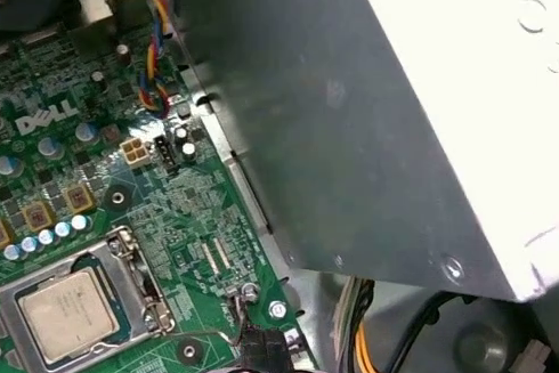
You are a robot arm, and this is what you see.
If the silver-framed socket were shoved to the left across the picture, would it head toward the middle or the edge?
the edge
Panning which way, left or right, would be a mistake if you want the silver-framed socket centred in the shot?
right
